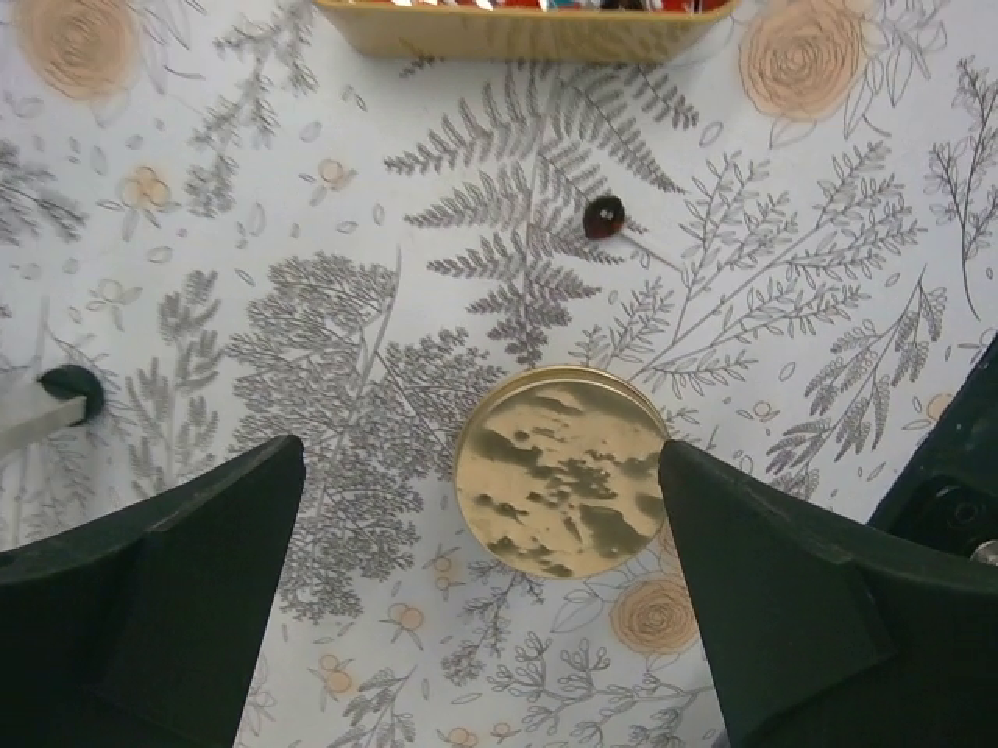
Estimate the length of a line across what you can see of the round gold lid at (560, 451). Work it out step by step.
Real size ≈ 8.3 cm
Edge pixels: (556, 577), (564, 367)
Size in pixels = sqrt((564 - 556)^2 + (577 - 367)^2) = 210 px
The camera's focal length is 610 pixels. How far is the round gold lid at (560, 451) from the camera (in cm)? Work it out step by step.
Depth = focal length * real size / size in pixels = 610 * 8.3 / 210 = 24.1 cm
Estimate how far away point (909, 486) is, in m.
0.238
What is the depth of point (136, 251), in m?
0.220
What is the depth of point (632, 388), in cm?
22.6
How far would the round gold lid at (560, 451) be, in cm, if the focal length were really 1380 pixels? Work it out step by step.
Depth = focal length * real size / size in pixels = 1380 * 8.3 / 210 = 54.5 cm
